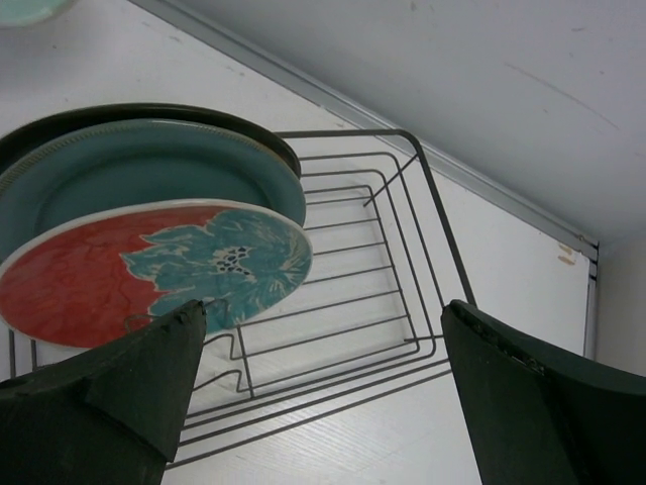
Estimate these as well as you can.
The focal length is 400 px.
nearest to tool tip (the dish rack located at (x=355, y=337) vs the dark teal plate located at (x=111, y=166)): The dark teal plate
